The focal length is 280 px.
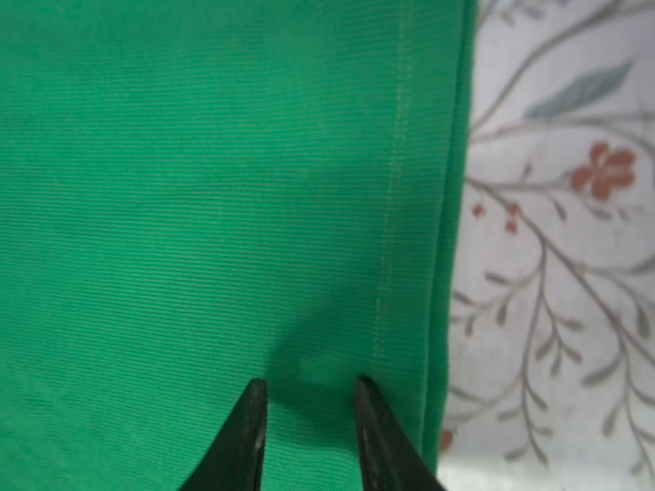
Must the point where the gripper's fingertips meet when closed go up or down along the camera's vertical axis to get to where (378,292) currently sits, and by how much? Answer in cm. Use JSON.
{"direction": "up", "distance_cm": 3.4}

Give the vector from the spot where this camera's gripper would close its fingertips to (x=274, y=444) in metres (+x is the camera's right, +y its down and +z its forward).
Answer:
(-0.013, 0.021, 0.007)

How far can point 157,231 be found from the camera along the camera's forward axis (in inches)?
3.81

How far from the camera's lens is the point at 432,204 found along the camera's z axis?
0.089 metres

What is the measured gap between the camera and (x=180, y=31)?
0.086 meters

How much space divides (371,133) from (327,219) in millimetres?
29

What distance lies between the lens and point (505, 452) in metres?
0.097

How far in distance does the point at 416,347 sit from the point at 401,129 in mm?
66

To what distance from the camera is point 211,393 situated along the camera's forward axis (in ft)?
0.340

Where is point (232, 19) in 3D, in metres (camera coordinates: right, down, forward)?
(-0.030, -0.067, 0.084)

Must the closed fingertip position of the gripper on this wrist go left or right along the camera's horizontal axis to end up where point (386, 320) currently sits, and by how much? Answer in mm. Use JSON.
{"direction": "right", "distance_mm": 26}

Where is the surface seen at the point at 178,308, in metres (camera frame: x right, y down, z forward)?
(-0.056, 0.022, 0.101)

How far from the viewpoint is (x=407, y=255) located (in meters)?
0.091

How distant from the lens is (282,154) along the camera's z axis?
0.291ft

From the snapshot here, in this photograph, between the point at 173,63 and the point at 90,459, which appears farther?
the point at 90,459

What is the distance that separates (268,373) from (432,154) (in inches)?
3.54

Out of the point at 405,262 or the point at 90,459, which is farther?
the point at 90,459

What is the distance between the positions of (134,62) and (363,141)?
8.2cm

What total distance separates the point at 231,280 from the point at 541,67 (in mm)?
115

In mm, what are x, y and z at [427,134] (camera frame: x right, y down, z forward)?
(31, -33, 87)

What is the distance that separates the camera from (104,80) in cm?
9.1

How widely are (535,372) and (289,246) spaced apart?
0.088 metres

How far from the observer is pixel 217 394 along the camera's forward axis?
4.07 inches

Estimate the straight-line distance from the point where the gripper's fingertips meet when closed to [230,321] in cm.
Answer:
3.7

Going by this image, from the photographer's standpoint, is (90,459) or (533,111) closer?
(533,111)
